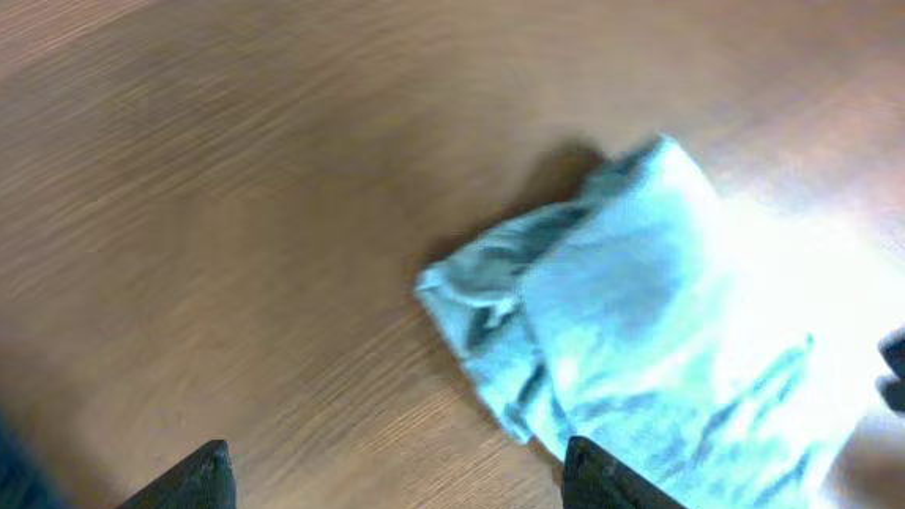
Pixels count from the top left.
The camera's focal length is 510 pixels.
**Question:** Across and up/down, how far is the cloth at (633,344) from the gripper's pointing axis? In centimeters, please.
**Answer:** 13.4 right and 8.9 down

